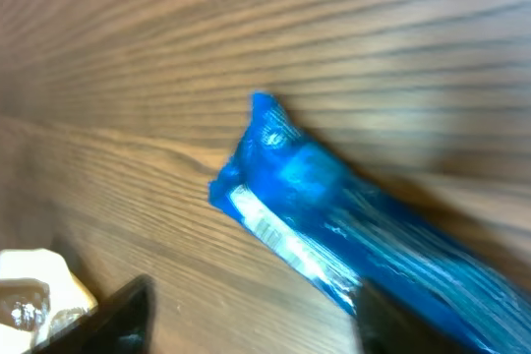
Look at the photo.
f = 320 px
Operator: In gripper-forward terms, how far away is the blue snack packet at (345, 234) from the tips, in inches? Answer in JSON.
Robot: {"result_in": 1.1}
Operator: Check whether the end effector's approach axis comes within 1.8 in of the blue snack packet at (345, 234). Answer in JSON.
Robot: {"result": true}
